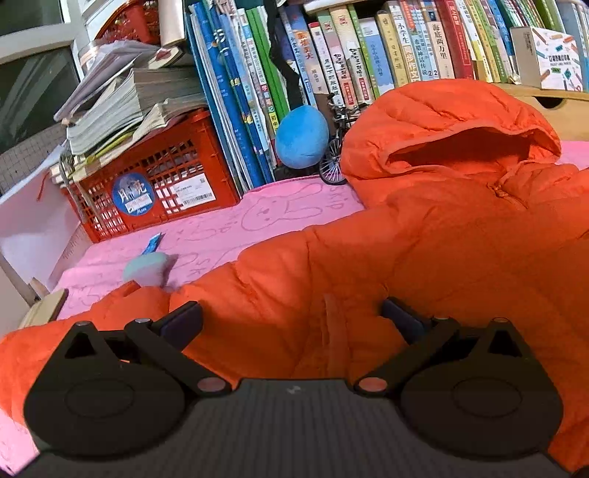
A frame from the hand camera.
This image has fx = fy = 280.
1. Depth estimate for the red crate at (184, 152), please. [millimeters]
337
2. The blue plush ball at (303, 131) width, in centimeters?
6.1
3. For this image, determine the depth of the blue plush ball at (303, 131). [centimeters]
29.4
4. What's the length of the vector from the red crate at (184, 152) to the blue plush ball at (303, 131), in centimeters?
16.3
